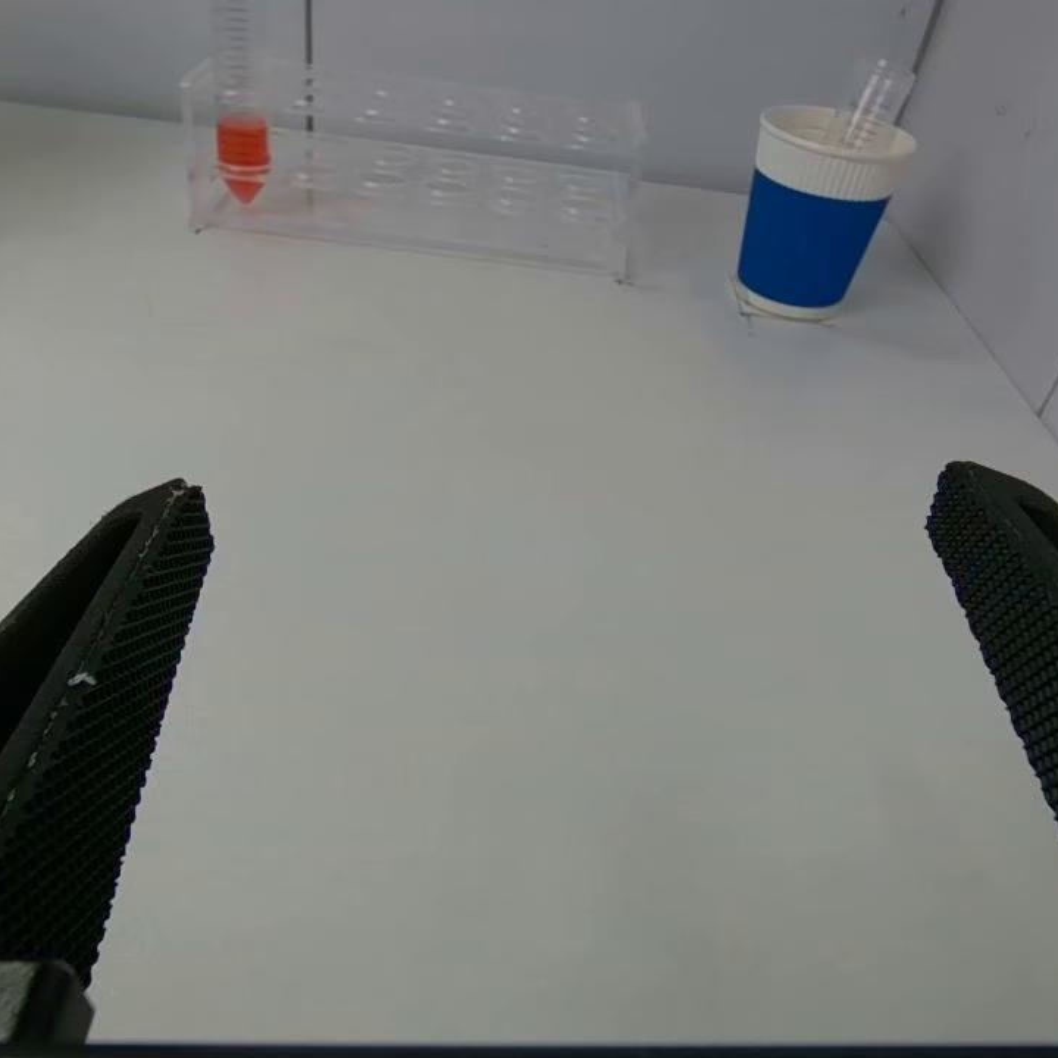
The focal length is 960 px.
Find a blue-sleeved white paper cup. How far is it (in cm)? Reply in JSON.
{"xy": [819, 185], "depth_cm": 45.4}
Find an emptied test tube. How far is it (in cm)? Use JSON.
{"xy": [883, 78], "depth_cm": 61.6}
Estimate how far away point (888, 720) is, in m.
0.289
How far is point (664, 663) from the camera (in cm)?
29.8
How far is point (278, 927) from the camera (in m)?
0.218
